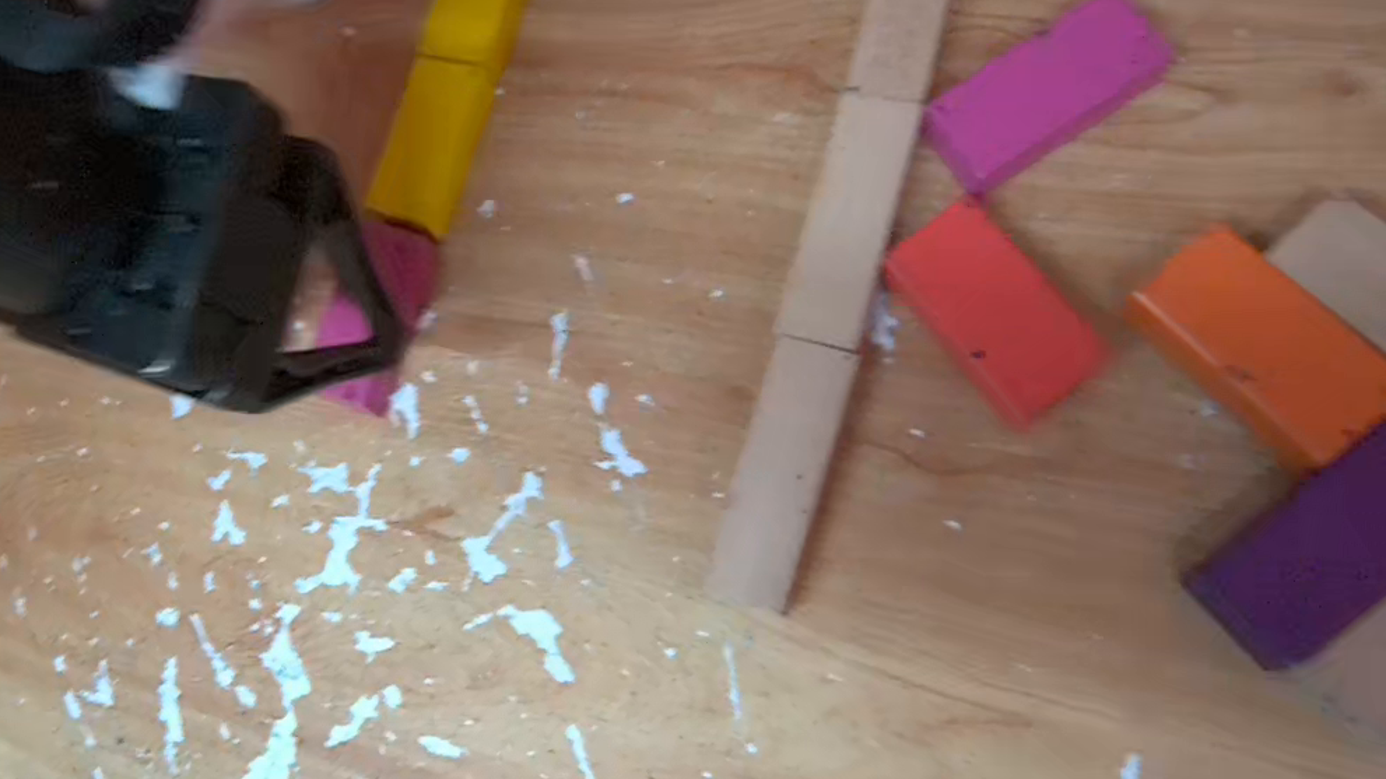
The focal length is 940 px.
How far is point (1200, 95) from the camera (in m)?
0.28
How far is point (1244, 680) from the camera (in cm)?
24.4
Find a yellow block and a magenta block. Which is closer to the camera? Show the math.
Yellow block: pixel (438, 126), depth ≈ 33.8 cm
Magenta block: pixel (1091, 62), depth ≈ 27.4 cm
Compare the depths: 27.4 < 33.8
Closer to the camera: magenta block
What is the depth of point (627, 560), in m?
0.30
